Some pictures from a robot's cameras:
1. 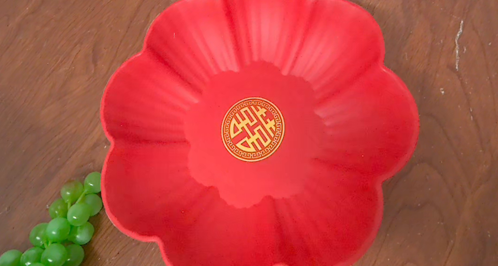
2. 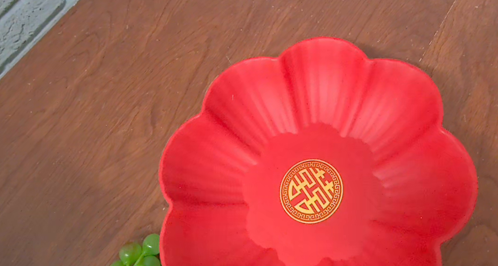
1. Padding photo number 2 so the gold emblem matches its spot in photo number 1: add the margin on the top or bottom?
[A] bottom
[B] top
A
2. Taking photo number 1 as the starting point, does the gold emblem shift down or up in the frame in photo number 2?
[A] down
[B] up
A
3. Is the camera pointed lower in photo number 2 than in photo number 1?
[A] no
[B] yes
A
